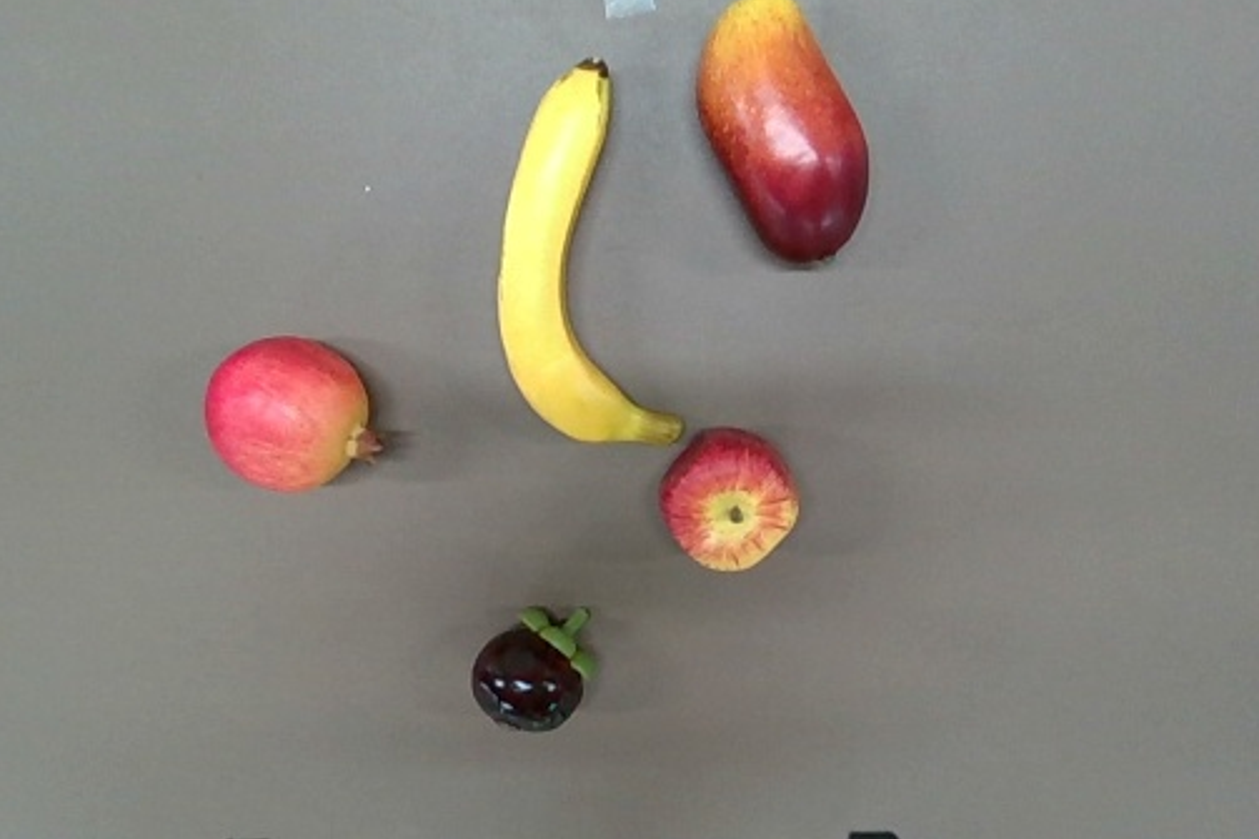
Calling sorted(objects, key=lambda o: o.y) on pixel coordinates with y pointing down, which is last, the banana or the dark purple fruit at pixel (529,674)? -> The dark purple fruit.
To drag a selection box from the center of the dark purple fruit at pixel (529,674) to the center of the banana in top-origin pixel coordinates, would the y displacement be negative or positive? -> Negative.
